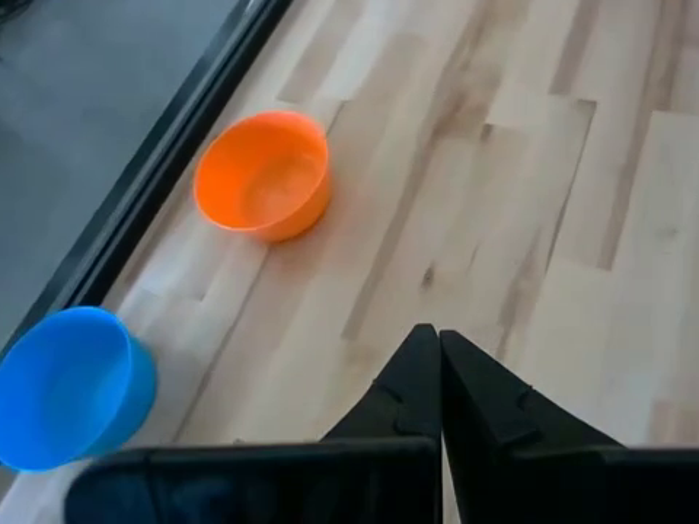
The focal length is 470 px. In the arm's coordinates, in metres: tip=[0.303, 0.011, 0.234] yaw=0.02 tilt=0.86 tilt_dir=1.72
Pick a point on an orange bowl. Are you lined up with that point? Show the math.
Orange bowl: pixel (261, 173)
Where the gripper would land, going straight down: (468, 464)
Error right in the picture: about -0.178 m
Error up in the picture: about 0.258 m
Picture right, in the arm's axes = (cos(yaw), sin(yaw)) = (cos(0.02), sin(0.02)) = (1.000, 0.020)
Picture up, in the arm's axes = (-sin(yaw), cos(yaw)) = (-0.020, 1.000)
Move = error right * picture right + error up * picture up = -0.178 * (1.000, 0.020) + 0.258 * (-0.020, 1.000) = (-0.183, 0.254) m
New position = tip + move = (0.303, 0.011) + (-0.183, 0.254) = (0.120, 0.265) m
Distance to move = sqrt((-0.183)^2 + 0.254^2) = 0.313 m
Lined up (within 0.02 m)? 0.313 >= 0.02, so no
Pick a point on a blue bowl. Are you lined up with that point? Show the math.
Blue bowl: pixel (73, 384)
Where the gripper would land, going straight down: (468, 464)
Error right in the picture: about -0.322 m
Error up in the picture: about 0.064 m
Picture right, in the arm's axes = (cos(yaw), sin(yaw)) = (cos(0.02), sin(0.02)) = (1.000, 0.020)
Picture up, in the arm's axes = (-sin(yaw), cos(yaw)) = (-0.020, 1.000)
Move = error right * picture right + error up * picture up = -0.322 * (1.000, 0.020) + 0.064 * (-0.020, 1.000) = (-0.323, 0.058) m
New position = tip + move = (0.303, 0.011) + (-0.323, 0.058) = (-0.020, 0.069) m
Distance to move = sqrt((-0.323)^2 + 0.058^2) = 0.328 m
Lined up (within 0.02 m)? 0.328 >= 0.02, so no
